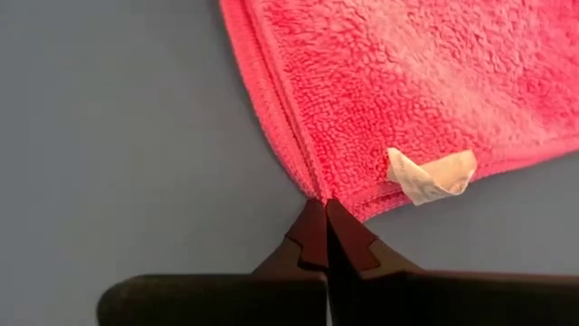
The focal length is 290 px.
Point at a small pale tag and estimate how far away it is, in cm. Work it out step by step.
Location: (435, 180)
Edge pixels: (387, 175), (469, 178)
Size in pixels = √((469 − 387)² + (178 − 175)²) = 82 px
Physical size ≈ 2.8 cm
Depth = focal length × physical size / size in pixels = 290 × 2.8 / 82 = 9.9 cm
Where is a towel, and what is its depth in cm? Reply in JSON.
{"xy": [435, 78], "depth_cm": 11.7}
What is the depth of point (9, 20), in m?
0.122
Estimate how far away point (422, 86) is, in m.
0.115
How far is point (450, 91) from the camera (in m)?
0.116
